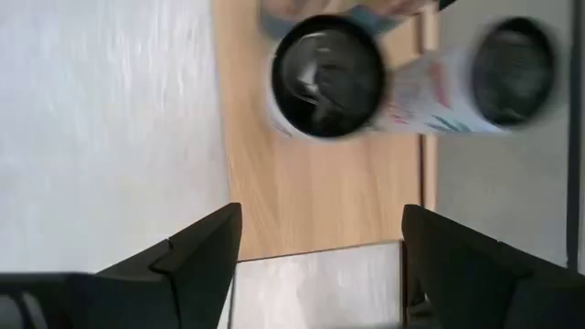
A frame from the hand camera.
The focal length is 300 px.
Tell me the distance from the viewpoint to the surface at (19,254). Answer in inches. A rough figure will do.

10 in.

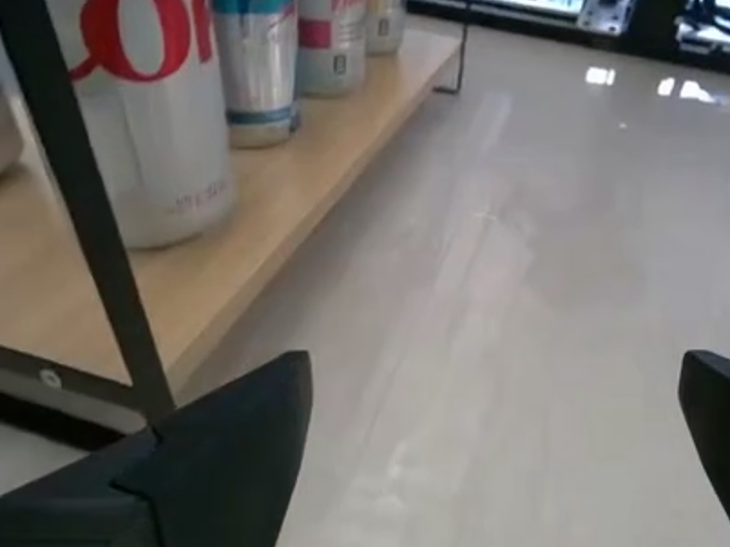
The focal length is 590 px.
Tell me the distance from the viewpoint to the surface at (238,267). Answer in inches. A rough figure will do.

9 in.

